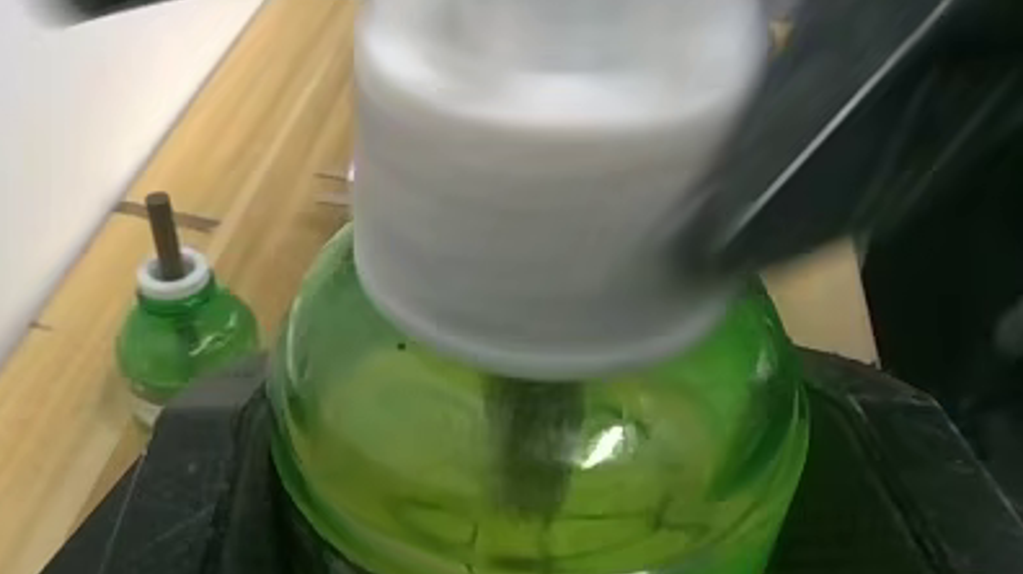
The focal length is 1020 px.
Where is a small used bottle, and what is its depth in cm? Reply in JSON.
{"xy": [176, 337], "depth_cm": 30.4}
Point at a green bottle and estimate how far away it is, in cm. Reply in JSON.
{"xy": [541, 526], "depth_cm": 6.5}
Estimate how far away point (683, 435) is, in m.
0.067
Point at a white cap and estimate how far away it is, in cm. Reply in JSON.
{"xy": [551, 63], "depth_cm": 5.4}
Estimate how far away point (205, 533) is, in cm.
6.5
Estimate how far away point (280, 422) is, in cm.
7.6
